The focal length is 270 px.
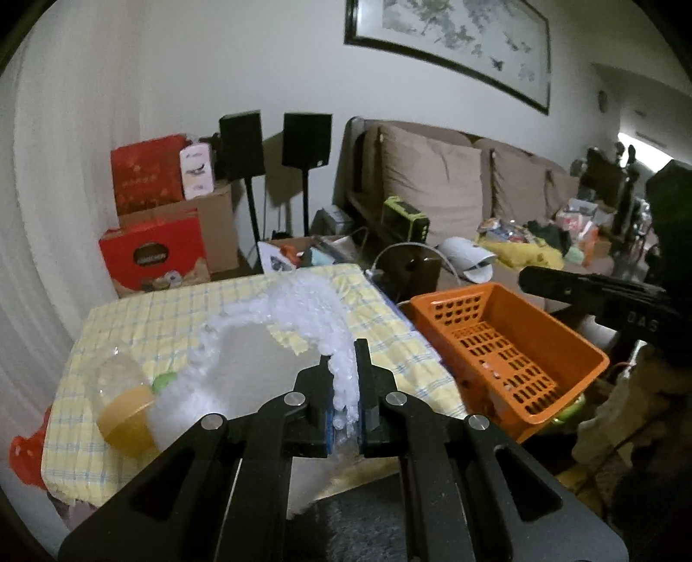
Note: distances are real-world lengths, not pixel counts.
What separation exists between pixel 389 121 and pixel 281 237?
2.354 ft

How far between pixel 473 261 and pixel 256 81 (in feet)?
3.609

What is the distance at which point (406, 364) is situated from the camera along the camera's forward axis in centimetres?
33.5

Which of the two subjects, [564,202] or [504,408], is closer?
[504,408]

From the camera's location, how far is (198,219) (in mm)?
697

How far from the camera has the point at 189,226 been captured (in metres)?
0.636

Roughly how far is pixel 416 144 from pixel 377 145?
0.535 feet

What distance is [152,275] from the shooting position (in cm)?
63.0

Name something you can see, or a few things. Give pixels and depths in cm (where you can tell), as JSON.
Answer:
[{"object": "lidded plastic jar", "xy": [121, 402]}, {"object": "yellow checked table", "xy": [143, 316], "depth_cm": 37.8}, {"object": "white foam netting", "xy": [303, 320]}]

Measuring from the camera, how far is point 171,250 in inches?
24.86

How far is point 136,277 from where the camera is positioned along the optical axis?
60.3 cm

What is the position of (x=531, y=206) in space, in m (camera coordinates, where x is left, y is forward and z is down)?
(-1.094, 1.234, -0.415)

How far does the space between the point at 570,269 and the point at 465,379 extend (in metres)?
1.166

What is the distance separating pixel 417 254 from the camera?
2.088 feet

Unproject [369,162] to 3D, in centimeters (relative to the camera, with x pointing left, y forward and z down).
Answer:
(-10.8, 105.1, -48.8)

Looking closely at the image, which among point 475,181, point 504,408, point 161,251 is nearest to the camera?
point 504,408

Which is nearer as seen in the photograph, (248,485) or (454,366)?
(248,485)

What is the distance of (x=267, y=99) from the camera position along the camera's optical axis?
0.907m
